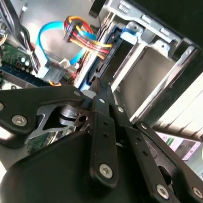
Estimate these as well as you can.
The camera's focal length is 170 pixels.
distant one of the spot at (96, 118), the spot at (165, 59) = spot at (165, 59)
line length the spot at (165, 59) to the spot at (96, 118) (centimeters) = 18
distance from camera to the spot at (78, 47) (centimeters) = 33
